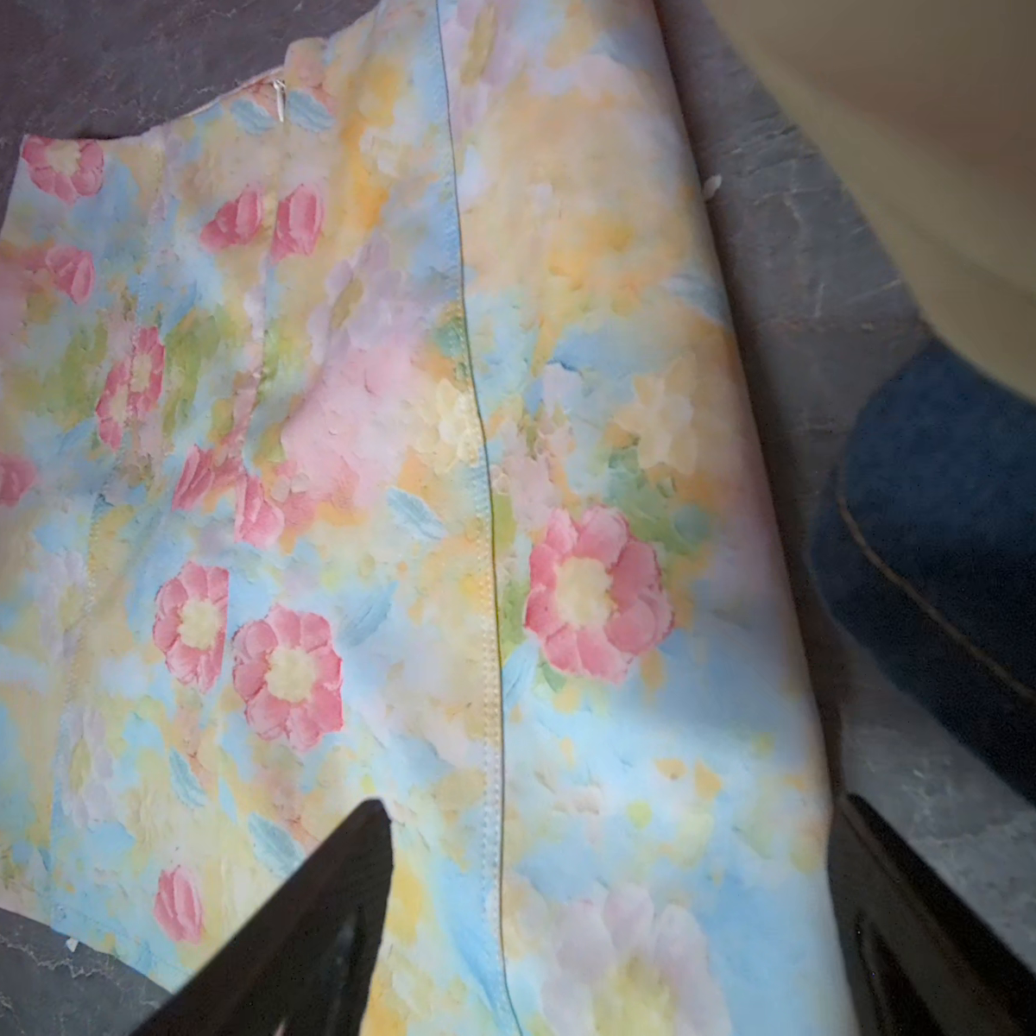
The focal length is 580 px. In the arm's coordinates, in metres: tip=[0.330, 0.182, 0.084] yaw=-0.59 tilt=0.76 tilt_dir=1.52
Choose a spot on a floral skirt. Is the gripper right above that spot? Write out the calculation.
Floral skirt: pixel (344, 530)
Spot straight below the gripper: (687, 762)
Offset right in the image: about -0.115 m
Offset up in the image: about 0.059 m
Image right, in the arm's axes = (cos(yaw), sin(yaw)) = (cos(-0.59), sin(-0.59)) = (0.831, -0.556)
Image up, in the arm's axes = (-sin(yaw), cos(yaw)) = (0.556, 0.831)
Move = offset right * image right + offset up * image up = -0.115 * (0.831, -0.556) + 0.059 * (0.556, 0.831) = (-0.063, 0.113) m
Goal = tip + move = (0.330, 0.182) + (-0.063, 0.113) = (0.267, 0.295) m
Distance to move = sqrt((-0.063)^2 + 0.113^2) = 0.129 m
Lined up (within 0.02 m)? 0.129 >= 0.02, so no
